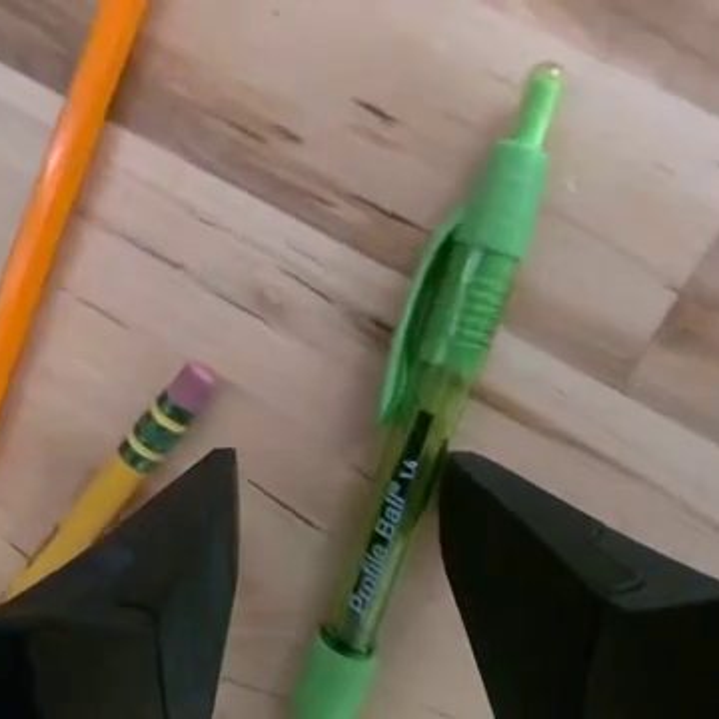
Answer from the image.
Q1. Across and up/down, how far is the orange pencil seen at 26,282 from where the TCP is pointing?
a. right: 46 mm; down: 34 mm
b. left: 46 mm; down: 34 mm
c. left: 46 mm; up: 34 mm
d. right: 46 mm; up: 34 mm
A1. c.

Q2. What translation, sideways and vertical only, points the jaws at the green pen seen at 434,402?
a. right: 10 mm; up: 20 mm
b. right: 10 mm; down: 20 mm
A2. a.

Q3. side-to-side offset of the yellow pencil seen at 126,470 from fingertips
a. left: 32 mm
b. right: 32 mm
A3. a.

